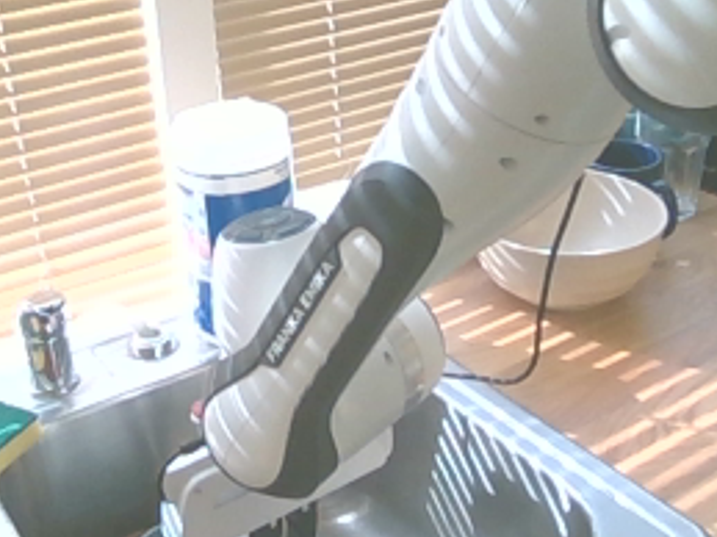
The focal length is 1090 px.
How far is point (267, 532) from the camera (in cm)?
86.6
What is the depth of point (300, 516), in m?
0.882
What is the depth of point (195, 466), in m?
0.807
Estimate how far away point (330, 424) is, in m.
0.646
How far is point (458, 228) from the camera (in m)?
0.568
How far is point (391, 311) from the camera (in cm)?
58.8
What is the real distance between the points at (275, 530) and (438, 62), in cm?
46.6
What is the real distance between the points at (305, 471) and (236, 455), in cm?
4.5
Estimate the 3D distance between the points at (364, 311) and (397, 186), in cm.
7.4
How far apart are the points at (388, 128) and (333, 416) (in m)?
0.176
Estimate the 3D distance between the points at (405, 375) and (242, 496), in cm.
19.8
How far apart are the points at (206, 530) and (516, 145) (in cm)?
42.6
